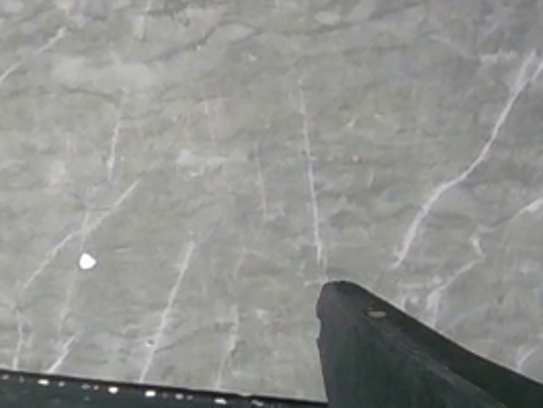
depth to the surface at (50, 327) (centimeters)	47
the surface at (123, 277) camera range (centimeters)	45
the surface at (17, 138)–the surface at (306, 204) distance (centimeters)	14
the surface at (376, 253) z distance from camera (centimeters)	42
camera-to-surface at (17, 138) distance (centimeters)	43
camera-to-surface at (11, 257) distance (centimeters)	45
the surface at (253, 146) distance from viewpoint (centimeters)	41
